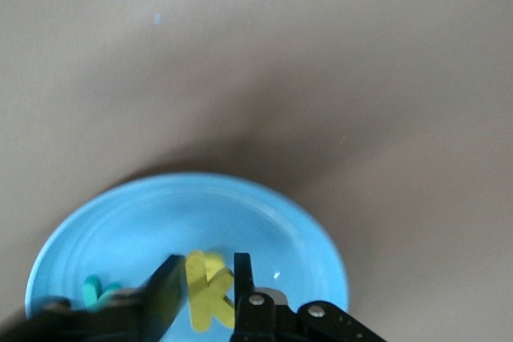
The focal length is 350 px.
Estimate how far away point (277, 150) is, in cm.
21.6
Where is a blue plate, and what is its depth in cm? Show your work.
Pixel: (123, 233)
Edges: (44, 245), (331, 240)
Apparent size = √((331 − 44)² + (245 − 240)²) = 287 px
Physical size ≈ 16.8 cm
Distance = focal length × physical size / apparent size = 350 × 16.8 / 287 = 20.5 cm
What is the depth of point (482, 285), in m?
0.26
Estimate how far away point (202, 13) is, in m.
0.19
